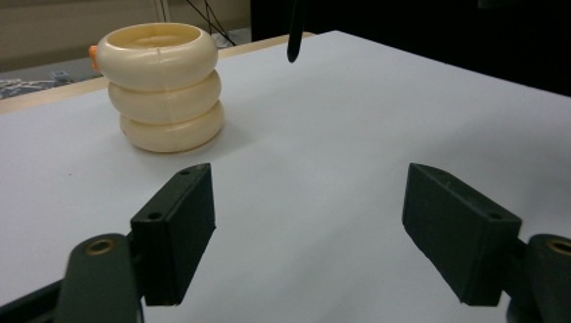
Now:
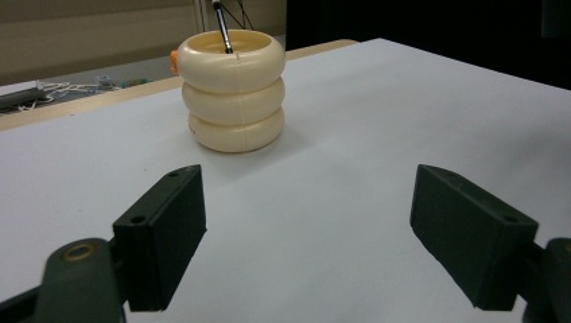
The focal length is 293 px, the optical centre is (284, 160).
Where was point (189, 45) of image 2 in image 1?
[108, 40]
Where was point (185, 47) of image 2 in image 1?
[105, 43]
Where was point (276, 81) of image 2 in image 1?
[209, 77]
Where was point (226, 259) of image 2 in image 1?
hidden
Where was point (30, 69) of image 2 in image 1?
out of view
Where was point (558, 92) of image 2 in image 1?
[496, 83]
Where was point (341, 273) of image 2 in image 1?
[264, 274]
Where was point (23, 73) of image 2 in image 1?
out of view
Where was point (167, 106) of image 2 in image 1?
[104, 105]
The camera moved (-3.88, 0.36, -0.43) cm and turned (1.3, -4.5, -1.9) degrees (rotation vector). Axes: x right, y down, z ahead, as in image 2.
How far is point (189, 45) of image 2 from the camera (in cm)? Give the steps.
In image 1: (108, 40)
Lens distortion: small
Without the rotation = (108, 40) rotated by (-1.3, 4.5, 1.9) degrees = (143, 47)
Parallax in x = 143 - 189 = -46 px
Pixels from centre = 143 - 284 = -141 px
Depth = (focal length * move right - pixels from centre * move ahead) / parallax = (293 * (-3.88) - (-141) * (-0.43)) / (-46) = (-1136.84 - 60.63) / (-46) = -1197.47 / (-46) = 26.0 cm
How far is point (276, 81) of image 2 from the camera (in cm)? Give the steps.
In image 1: (209, 77)
Lens distortion: small
Without the rotation = (209, 77) rotated by (-1.3, 4.5, 1.9) degrees = (236, 83)
Parallax in x = 236 - 276 = -40 px
Pixels from centre = 236 - 284 = -48 px
Depth = (focal length * move right - pixels from centre * move ahead) / parallax = (293 * (-3.88) - (-48) * (-0.43)) / (-40) = (-1136.84 - 20.64) / (-40) = -1157.48 / (-40) = 28.9 cm
